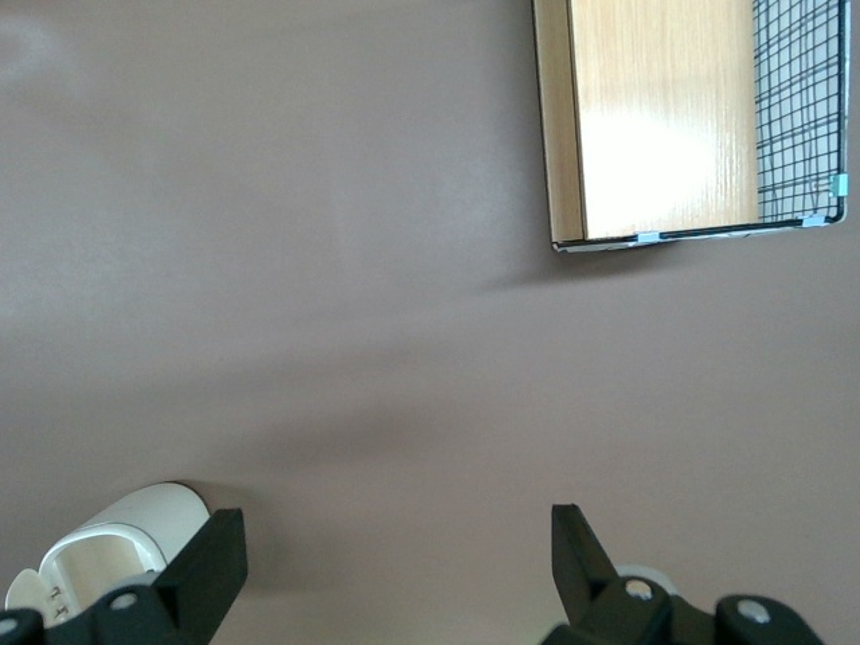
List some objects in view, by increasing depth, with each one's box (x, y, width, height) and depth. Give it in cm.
- black wire mesh basket: [754, 0, 95, 223]; 39.7 cm
- light wooden board: [535, 0, 223, 242]; 44.9 cm
- white plastic container: [5, 484, 205, 144]; 52.7 cm

